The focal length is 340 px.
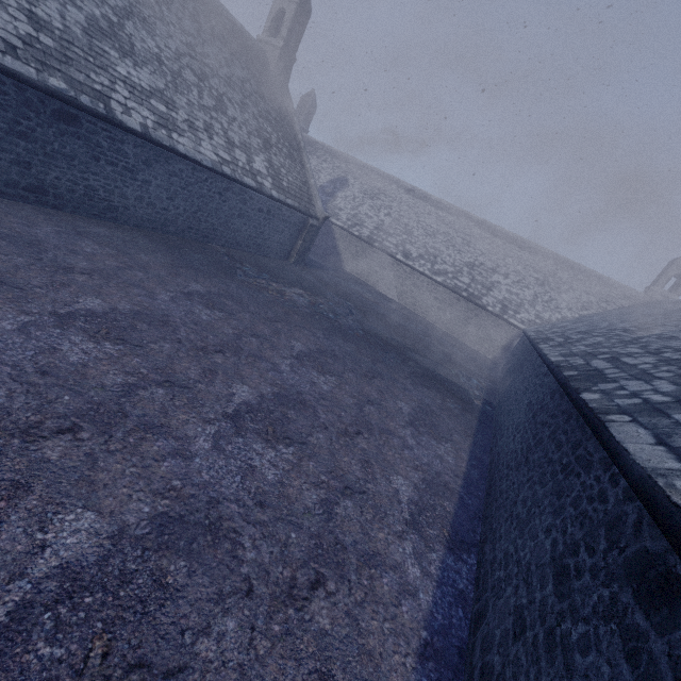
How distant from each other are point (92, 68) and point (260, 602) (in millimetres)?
12751

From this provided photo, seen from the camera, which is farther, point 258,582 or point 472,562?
point 472,562

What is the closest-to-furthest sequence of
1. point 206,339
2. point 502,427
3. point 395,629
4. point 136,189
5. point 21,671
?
point 21,671 < point 395,629 < point 206,339 < point 502,427 < point 136,189

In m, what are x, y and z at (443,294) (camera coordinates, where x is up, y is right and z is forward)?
(3.45, 7.65, 25.36)

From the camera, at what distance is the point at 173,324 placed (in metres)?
7.20

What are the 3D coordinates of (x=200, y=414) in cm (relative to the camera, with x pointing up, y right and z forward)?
(-113, -214, 521)

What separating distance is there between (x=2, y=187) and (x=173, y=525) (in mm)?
9965

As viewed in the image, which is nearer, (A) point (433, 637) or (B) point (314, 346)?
(A) point (433, 637)

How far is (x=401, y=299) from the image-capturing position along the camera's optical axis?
26766 mm

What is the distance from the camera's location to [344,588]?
3.88 metres

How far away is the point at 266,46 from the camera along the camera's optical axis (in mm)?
18422

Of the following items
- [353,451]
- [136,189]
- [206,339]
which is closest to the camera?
[353,451]

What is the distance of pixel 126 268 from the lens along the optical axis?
8414mm

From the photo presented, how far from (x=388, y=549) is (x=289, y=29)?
2377 centimetres

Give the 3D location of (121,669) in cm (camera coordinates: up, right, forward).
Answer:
(-242, -160, 250)

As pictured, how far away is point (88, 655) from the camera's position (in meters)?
2.48

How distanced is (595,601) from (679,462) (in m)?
1.36

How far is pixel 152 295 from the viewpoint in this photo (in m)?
7.87

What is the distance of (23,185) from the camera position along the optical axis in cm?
870

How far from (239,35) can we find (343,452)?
2024cm

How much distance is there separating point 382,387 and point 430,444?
7.16ft

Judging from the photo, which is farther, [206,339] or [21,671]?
[206,339]

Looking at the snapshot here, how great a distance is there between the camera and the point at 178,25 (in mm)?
12539
